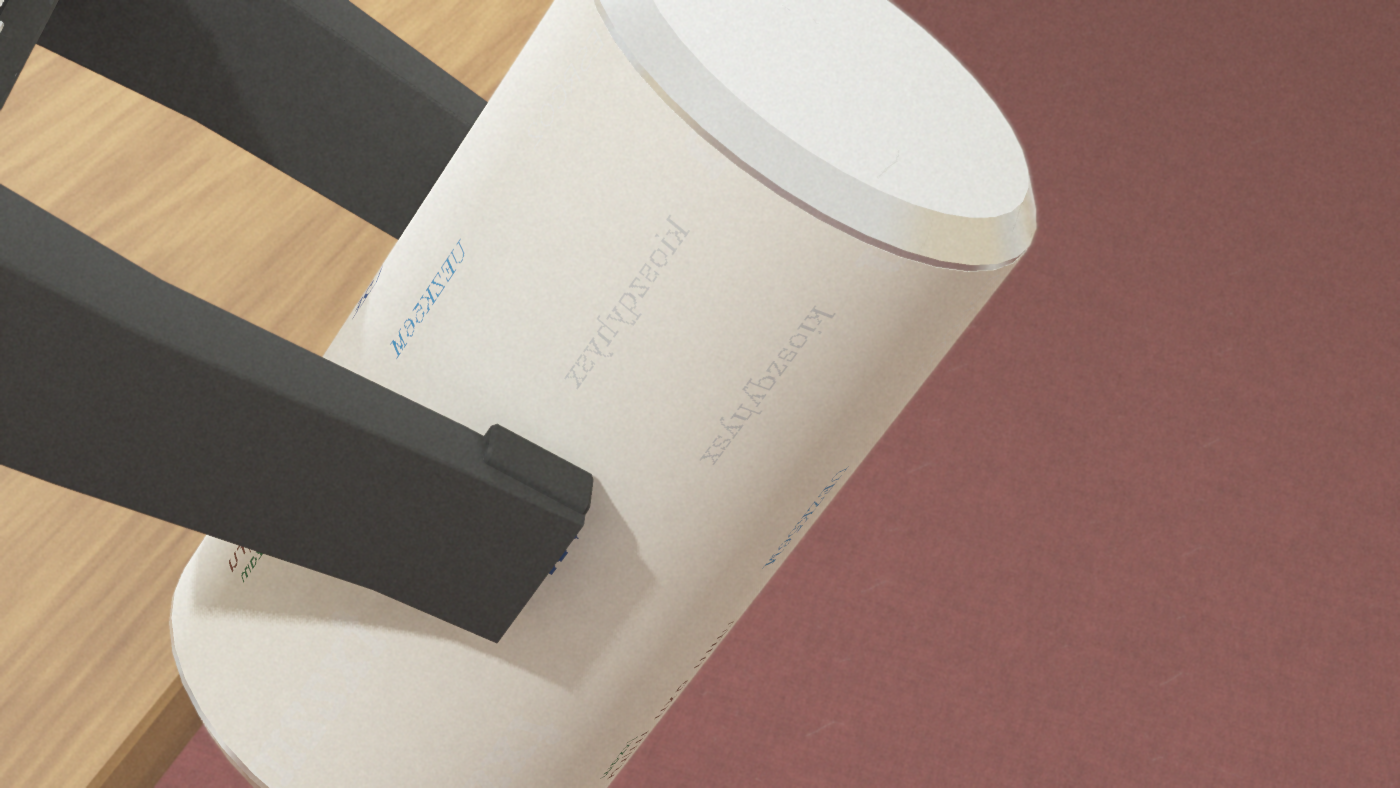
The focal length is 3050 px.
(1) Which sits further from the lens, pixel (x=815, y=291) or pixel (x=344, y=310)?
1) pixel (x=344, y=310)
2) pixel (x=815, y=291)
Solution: 1)
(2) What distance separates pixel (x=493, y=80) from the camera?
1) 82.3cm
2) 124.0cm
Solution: 2)
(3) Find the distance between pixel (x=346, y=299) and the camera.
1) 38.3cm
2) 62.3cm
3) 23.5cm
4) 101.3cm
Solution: 4)
